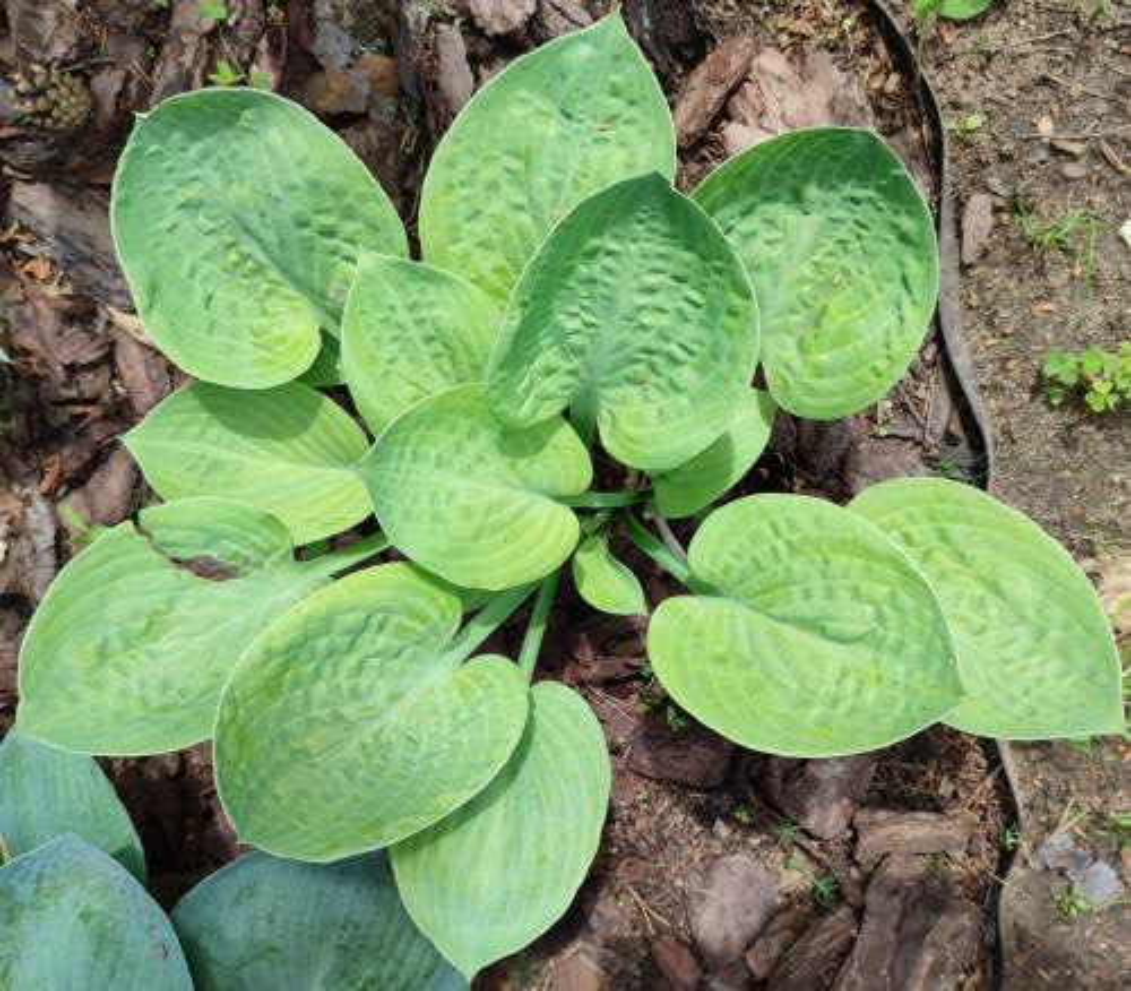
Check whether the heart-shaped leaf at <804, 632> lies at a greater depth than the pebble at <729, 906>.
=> no
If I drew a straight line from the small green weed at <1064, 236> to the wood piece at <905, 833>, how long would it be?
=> 383 millimetres
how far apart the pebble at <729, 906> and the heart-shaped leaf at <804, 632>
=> 233 millimetres
